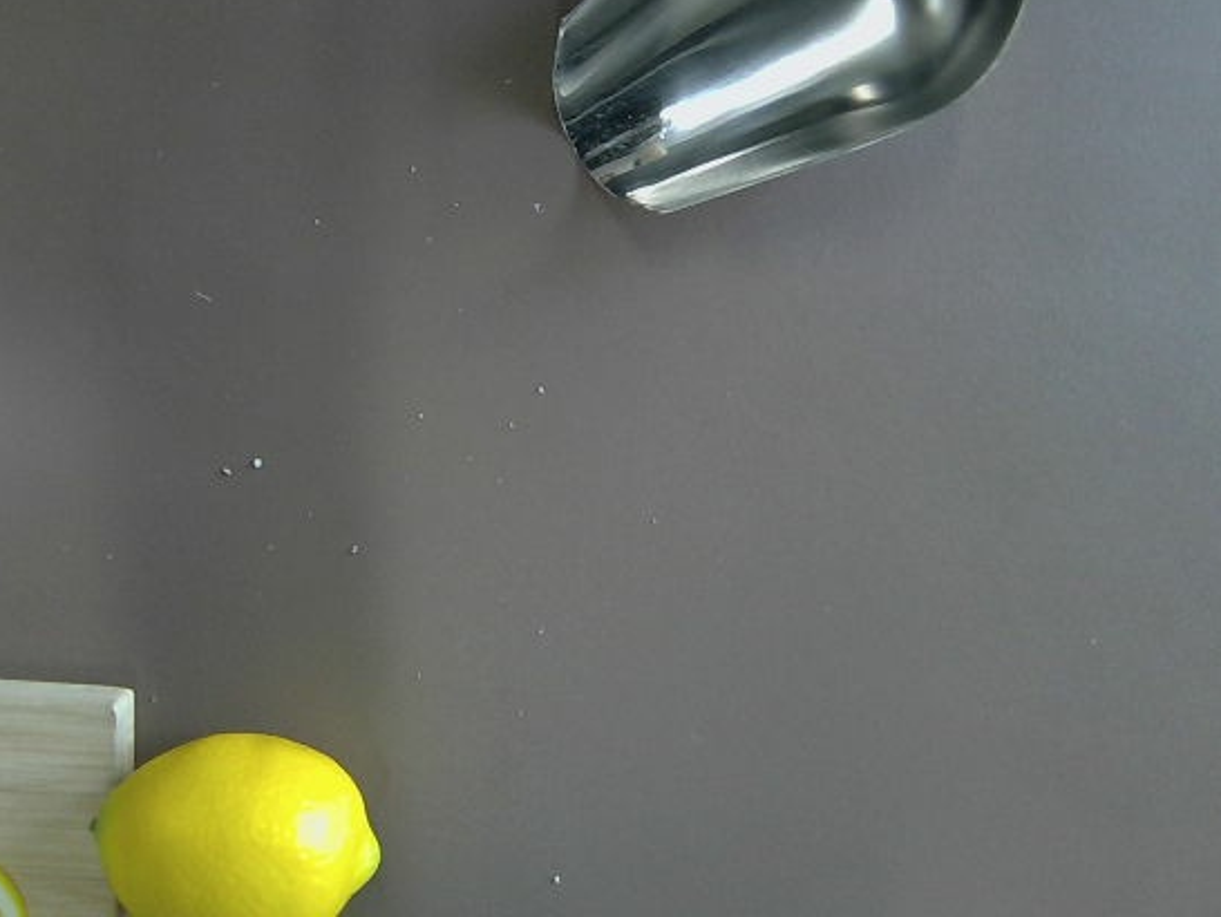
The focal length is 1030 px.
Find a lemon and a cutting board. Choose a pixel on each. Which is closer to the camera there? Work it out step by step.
Lemon: at (244, 826), depth ≈ 32.3 cm
Cutting board: at (1, 770), depth ≈ 36.5 cm
Comparison: 32.3 < 36.5
Closer to the camera: lemon
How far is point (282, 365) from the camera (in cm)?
36.0
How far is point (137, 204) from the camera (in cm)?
35.4
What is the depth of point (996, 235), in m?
0.36
